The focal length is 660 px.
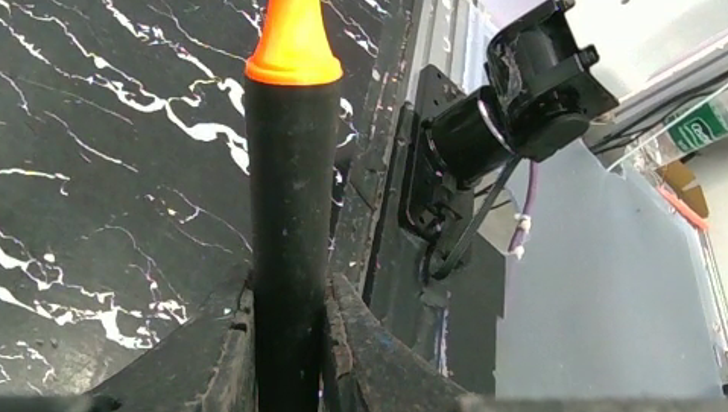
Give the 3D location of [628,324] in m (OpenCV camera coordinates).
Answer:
(0.257, 0.116, 0.671)

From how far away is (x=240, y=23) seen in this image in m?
0.453

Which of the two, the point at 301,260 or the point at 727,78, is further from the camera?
the point at 727,78

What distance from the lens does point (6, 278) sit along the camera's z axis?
26.2 centimetres

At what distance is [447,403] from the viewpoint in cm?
7.6

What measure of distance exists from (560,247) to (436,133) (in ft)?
0.631

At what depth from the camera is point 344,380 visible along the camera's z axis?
85 mm

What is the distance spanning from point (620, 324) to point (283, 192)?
620 millimetres

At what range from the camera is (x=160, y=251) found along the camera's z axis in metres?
0.323

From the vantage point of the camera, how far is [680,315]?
78.0cm

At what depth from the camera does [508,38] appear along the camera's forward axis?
0.471 m

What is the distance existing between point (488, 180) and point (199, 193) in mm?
308

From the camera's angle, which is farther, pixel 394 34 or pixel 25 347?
pixel 394 34

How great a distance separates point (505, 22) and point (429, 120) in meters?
0.298

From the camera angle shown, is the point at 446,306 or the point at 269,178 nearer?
the point at 269,178

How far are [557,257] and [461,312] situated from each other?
0.601ft

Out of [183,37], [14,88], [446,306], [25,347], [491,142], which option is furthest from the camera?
[491,142]

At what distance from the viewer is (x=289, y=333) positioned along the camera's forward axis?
0.120 metres

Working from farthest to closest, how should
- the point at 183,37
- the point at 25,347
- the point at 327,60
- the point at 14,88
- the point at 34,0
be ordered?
the point at 183,37
the point at 34,0
the point at 14,88
the point at 25,347
the point at 327,60

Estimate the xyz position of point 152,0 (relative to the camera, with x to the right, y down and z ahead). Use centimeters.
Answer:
(-13.2, -12.9, 39.9)

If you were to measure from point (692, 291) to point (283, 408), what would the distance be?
32.71 inches

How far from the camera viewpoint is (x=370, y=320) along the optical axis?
0.354 feet

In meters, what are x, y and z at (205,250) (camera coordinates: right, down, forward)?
(-0.084, 0.023, 0.344)
